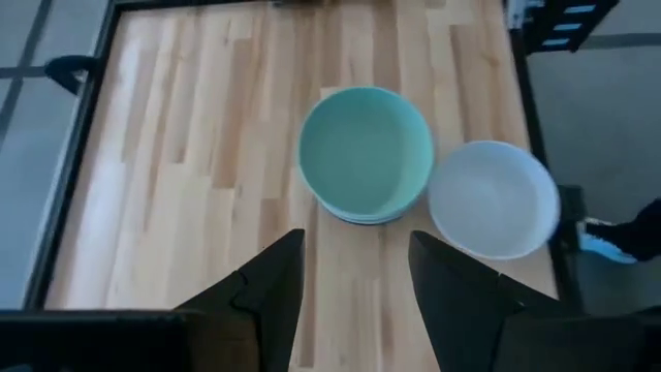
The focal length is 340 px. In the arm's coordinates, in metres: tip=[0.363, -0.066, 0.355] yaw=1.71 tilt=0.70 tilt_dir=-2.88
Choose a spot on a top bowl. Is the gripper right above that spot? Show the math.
Top bowl: pixel (366, 145)
Going straight down, the gripper lands at: (371, 294)
Gap right in the picture ≈ 0.002 m
Gap up in the picture ≈ 0.155 m
Picture right, in the arm's axes = (cos(yaw), sin(yaw)) = (cos(1.71), sin(1.71)) = (-0.139, 0.990)
Picture up, in the arm's axes = (-sin(yaw), cos(yaw)) = (-0.990, -0.139)
Move = gap right × picture right + gap up × picture up = 0.002 × (-0.139, 0.990) + 0.155 × (-0.990, -0.139) = (-0.154, -0.020) m
New position = tip + move = (0.363, -0.066) + (-0.154, -0.020) = (0.209, -0.086) m
Length of the move = √((-0.154)² + (-0.020)²) = 0.155 m
Lined up (within 0.02 m)? 0.155 ≥ 0.02, so no
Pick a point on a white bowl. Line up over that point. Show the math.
White bowl: pixel (494, 200)
Going straight down, the gripper lands at: (371, 294)
Gap right in the picture ≈ 0.173 m
Gap up in the picture ≈ 0.119 m
Picture right, in the arm's axes = (cos(yaw), sin(yaw)) = (cos(1.71), sin(1.71)) = (-0.139, 0.990)
Picture up, in the arm's axes = (-sin(yaw), cos(yaw)) = (-0.990, -0.139)
Move = gap right × picture right + gap up × picture up = 0.173 × (-0.139, 0.990) + 0.119 × (-0.990, -0.139) = (-0.142, 0.155) m
New position = tip + move = (0.363, -0.066) + (-0.142, 0.155) = (0.221, 0.089) m
Length of the move = √((-0.142)² + 0.155²) = 0.210 m
Already lined up (within 0.02 m)? 0.210 ≥ 0.02, so no
